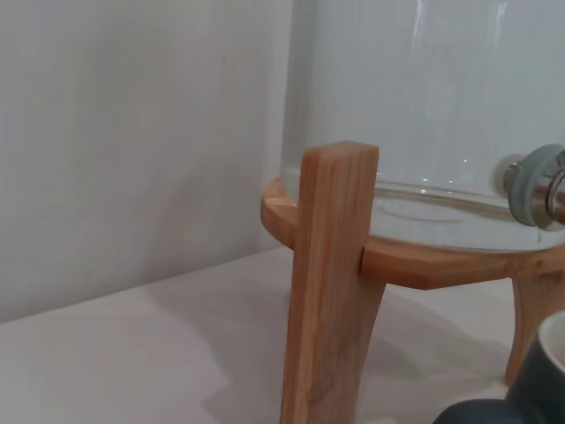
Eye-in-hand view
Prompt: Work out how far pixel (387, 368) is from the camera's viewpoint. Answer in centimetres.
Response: roughly 32 cm

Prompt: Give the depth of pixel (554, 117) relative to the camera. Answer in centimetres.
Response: roughly 21 cm

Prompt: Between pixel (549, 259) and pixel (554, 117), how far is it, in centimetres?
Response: roughly 6 cm

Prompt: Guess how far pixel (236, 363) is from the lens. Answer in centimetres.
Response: roughly 31 cm

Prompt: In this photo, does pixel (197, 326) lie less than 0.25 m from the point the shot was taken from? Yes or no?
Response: no

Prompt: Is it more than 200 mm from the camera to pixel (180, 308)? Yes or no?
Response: yes

